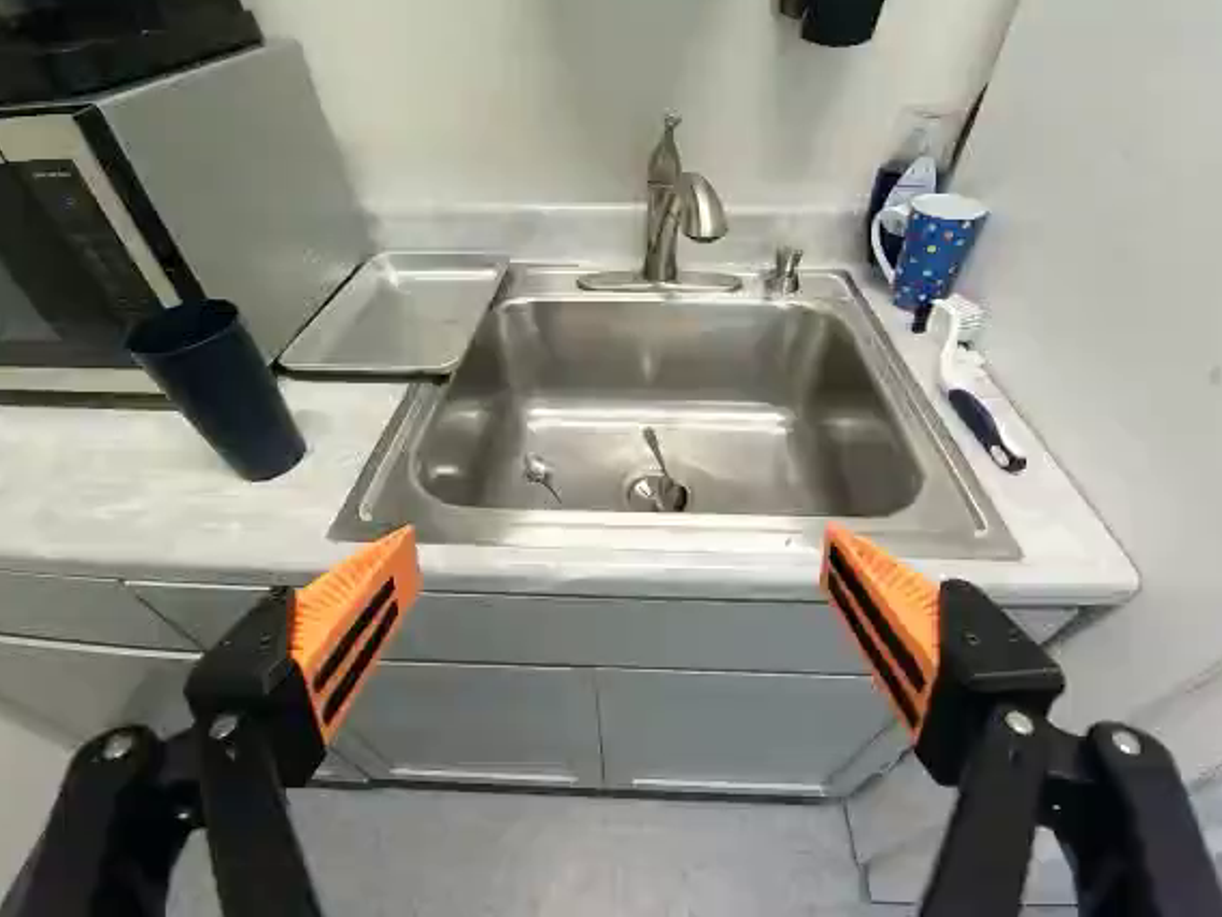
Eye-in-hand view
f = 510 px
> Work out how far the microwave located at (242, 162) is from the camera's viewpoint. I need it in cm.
54.6 centimeters
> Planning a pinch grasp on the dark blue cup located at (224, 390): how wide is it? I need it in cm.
8.5 centimeters
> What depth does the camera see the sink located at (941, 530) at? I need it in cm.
46.1 centimeters
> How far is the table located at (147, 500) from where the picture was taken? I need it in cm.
51.1 centimeters
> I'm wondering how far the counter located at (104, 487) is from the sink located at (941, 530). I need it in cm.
82.9 centimeters
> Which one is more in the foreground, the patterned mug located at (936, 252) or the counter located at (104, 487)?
The counter
